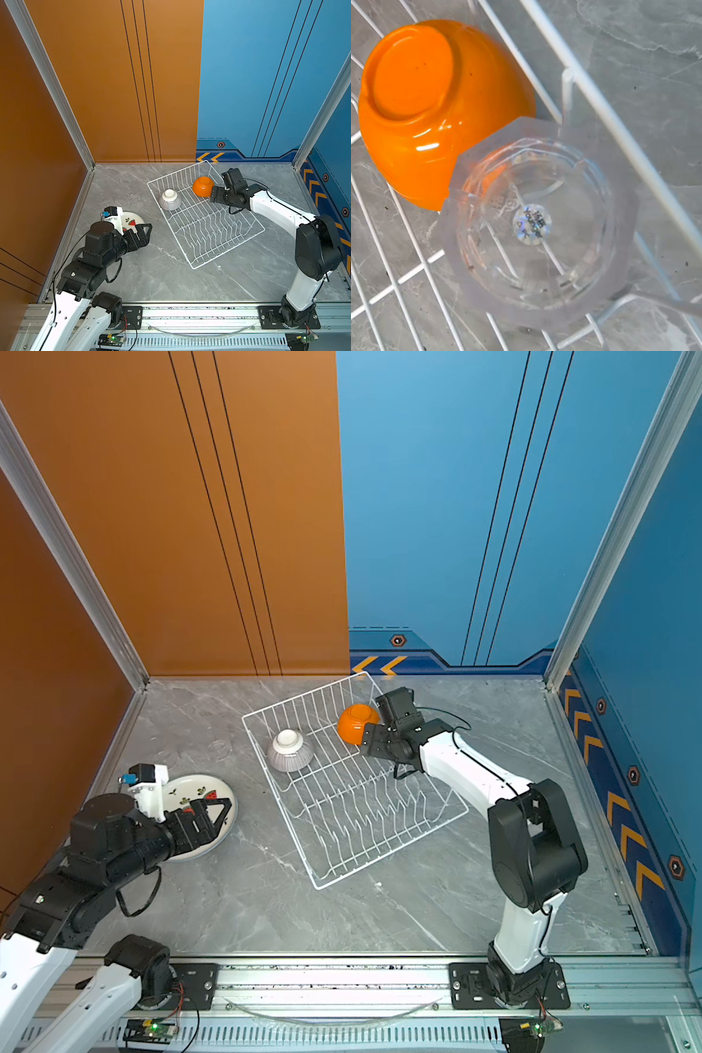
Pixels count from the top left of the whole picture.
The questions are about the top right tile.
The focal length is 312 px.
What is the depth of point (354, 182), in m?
0.26
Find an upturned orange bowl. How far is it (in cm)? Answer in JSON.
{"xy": [435, 103], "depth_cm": 16.1}
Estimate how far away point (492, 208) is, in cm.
10.7
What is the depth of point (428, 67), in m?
0.16
